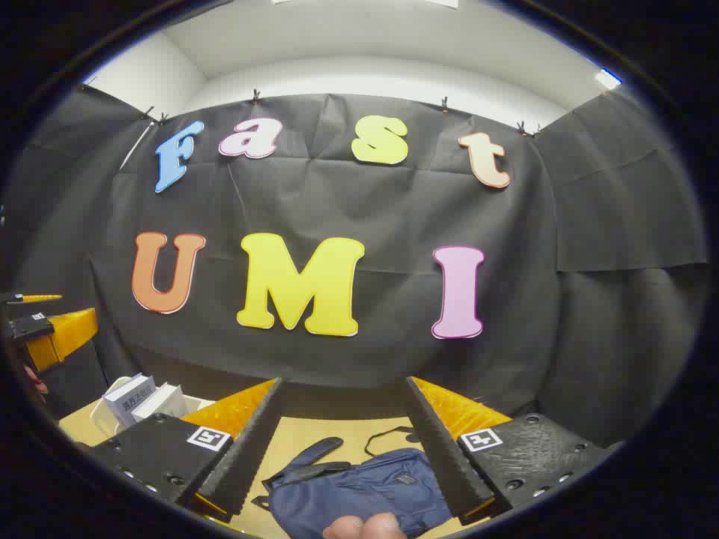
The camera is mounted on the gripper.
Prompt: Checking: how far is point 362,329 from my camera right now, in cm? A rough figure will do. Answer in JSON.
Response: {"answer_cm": 68}

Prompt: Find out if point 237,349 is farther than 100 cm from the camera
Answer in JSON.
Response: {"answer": false}

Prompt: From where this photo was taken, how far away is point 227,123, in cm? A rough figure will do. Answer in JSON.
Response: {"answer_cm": 77}

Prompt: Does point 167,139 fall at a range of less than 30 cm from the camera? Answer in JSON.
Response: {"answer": false}

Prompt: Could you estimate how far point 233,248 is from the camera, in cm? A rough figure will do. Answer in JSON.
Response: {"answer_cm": 72}

